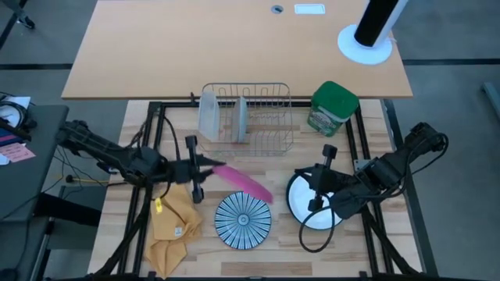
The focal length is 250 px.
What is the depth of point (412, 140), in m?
0.599
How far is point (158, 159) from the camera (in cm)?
61.3
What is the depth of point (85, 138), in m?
0.675
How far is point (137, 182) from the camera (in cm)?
90.9
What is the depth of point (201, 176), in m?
0.649
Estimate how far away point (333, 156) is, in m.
0.659
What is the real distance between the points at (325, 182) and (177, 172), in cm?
35.3
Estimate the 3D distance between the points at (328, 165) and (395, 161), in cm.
15.8
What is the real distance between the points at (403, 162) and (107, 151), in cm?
74.3
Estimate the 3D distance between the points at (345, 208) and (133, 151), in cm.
50.4
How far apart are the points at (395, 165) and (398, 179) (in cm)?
3.6
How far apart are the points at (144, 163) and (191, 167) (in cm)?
12.8
